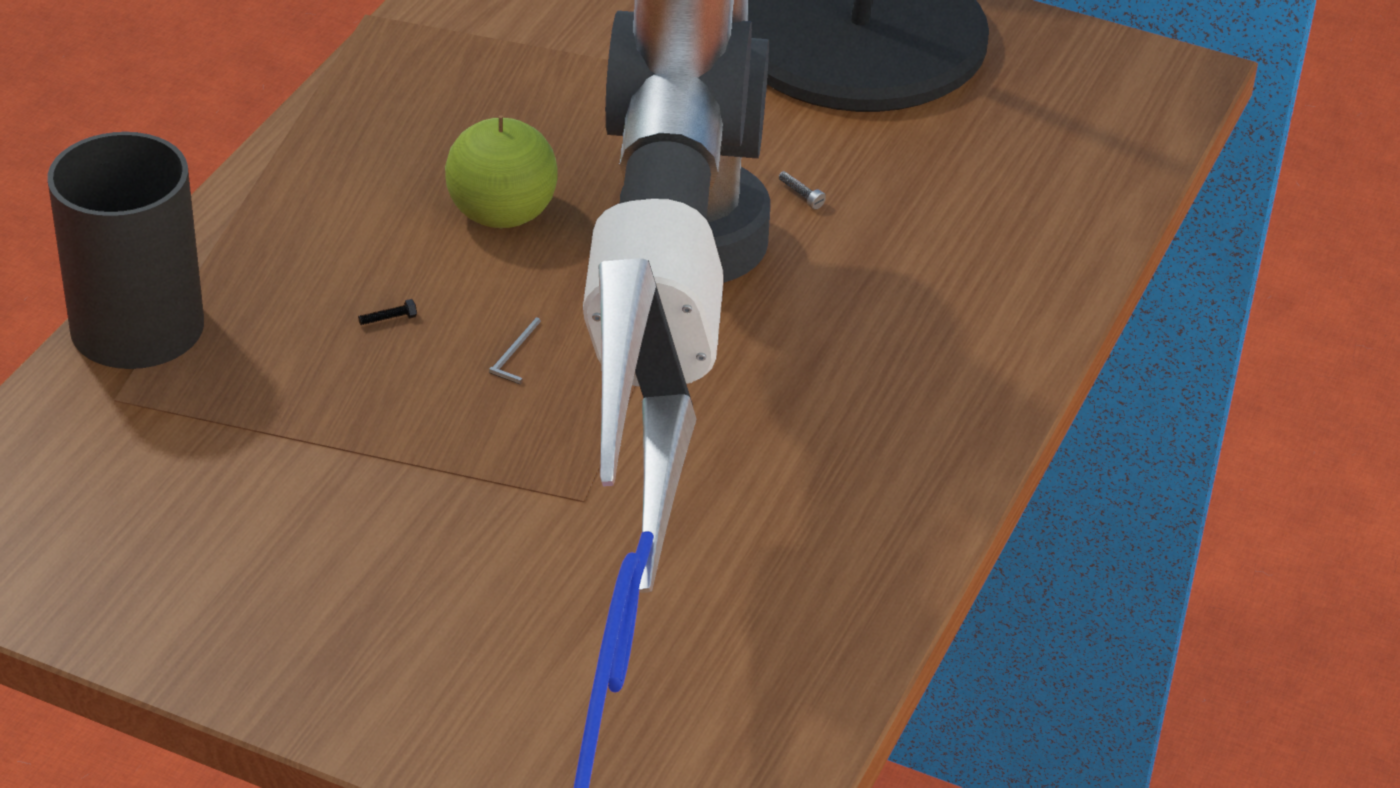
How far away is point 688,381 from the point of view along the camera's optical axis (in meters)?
1.40

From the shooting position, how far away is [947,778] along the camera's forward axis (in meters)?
2.49

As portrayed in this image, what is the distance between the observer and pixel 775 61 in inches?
69.03

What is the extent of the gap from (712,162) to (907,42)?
0.36 metres

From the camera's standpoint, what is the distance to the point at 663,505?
4.442 feet

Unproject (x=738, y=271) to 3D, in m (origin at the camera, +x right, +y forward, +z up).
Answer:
(0.022, 1.611, 0.070)

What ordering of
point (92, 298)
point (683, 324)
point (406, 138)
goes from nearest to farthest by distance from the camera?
point (683, 324), point (92, 298), point (406, 138)

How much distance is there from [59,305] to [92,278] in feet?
4.84

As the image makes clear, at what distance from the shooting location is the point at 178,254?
1513 mm

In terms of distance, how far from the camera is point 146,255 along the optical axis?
1496 mm

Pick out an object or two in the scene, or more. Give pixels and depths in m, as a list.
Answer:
- hex key [510, 352]: 1.560 m
- mug [127, 253]: 1.491 m

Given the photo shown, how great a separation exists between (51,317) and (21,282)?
0.225ft

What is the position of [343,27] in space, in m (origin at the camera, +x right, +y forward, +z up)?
(-0.420, 3.336, 0.431)

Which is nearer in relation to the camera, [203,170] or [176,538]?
[176,538]

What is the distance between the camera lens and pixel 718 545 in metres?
1.46

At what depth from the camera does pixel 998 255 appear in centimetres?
164.6

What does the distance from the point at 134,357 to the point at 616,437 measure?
1.242 feet

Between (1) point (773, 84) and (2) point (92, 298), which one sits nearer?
(2) point (92, 298)
